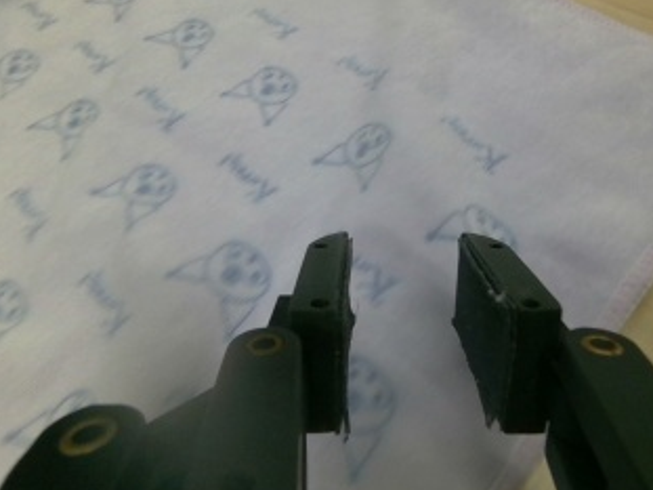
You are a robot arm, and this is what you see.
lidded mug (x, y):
Not in frame
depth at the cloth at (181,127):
17.7 centimeters
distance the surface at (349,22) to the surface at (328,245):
13.2 centimeters
